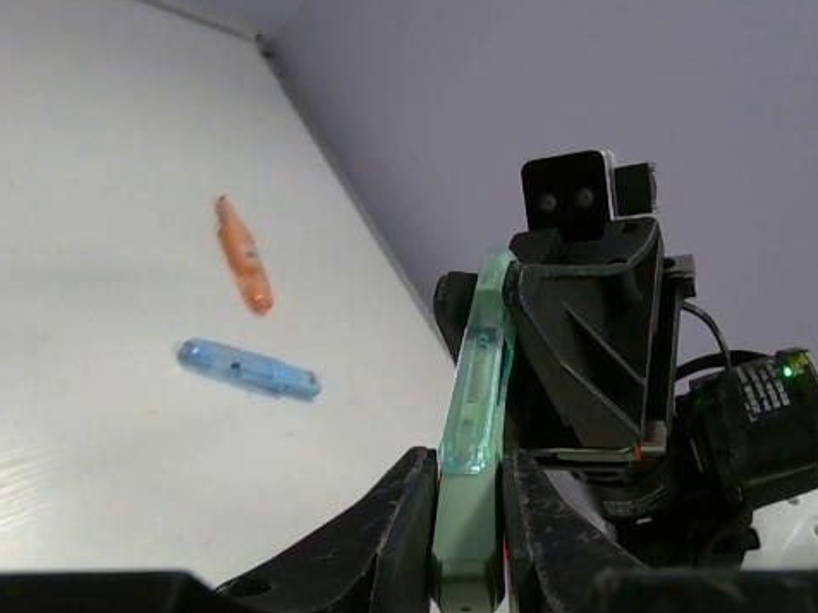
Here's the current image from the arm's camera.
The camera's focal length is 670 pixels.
Input: Give the distance from the end effector fingertips to the blue pen.
Output: 38.3cm
